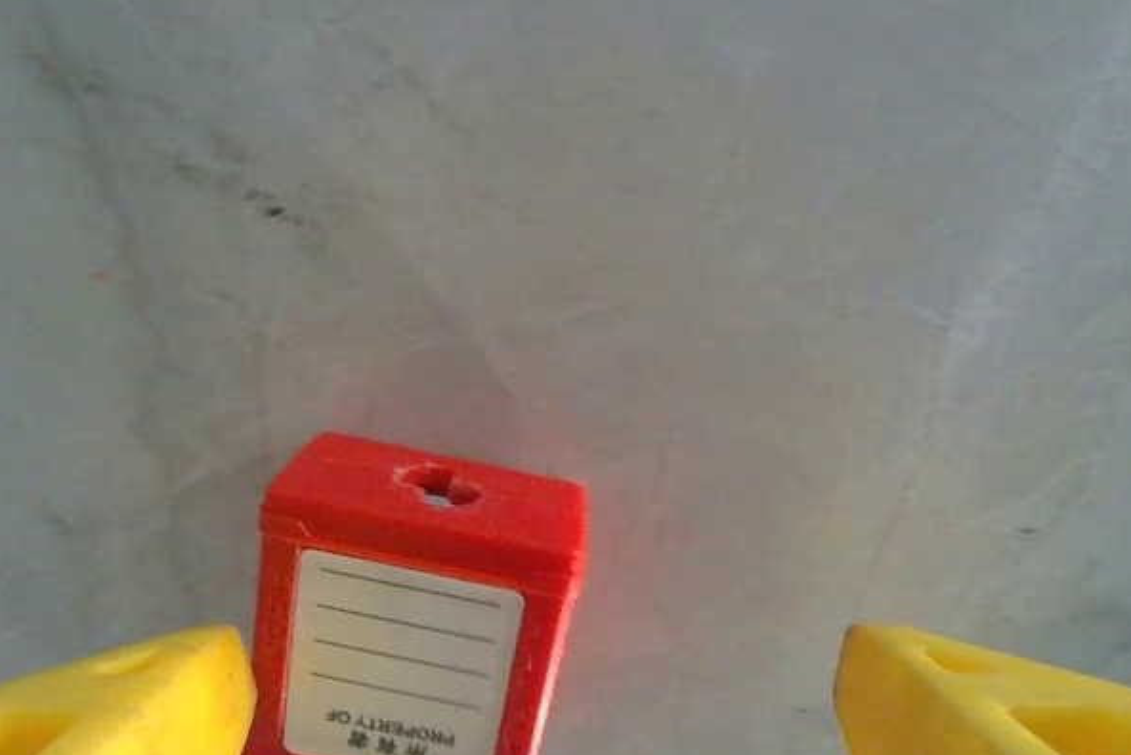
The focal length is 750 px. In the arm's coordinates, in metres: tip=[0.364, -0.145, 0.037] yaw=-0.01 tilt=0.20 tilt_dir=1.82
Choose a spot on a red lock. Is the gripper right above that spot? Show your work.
Red lock: pixel (421, 574)
Going straight down, the gripper lands at: (541, 668)
Offset right in the image ≈ -0.014 m
Offset up in the image ≈ 0.014 m
Image right, in the arm's axes = (cos(yaw), sin(yaw)) = (cos(-0.01), sin(-0.01)) = (1.000, -0.010)
Image up, in the arm's axes = (-sin(yaw), cos(yaw)) = (0.010, 1.000)
Move = offset right · image right + offset up · image up = -0.014 · (1.000, -0.010) + 0.014 · (0.010, 1.000) = (-0.014, 0.014) m
Goal = tip + move = (0.364, -0.145) + (-0.014, 0.014) = (0.350, -0.131) m
Length of the move = √((-0.014)² + 0.014²) = 0.01980 m
Lined up (within 0.02 m)? 0.01980 < 0.02, so yes
